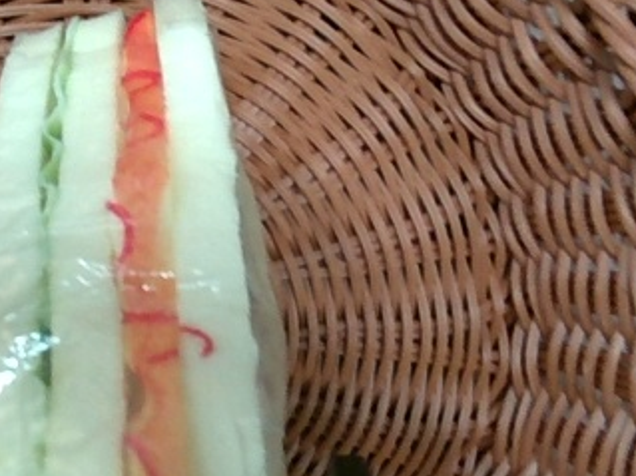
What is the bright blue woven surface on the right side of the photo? It's brown, not blue; it's wicker.
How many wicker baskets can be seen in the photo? There is one wicker basket.
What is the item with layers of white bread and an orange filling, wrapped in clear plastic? A packaged sandwich
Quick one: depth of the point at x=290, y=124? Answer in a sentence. It's about 0.206 m away.
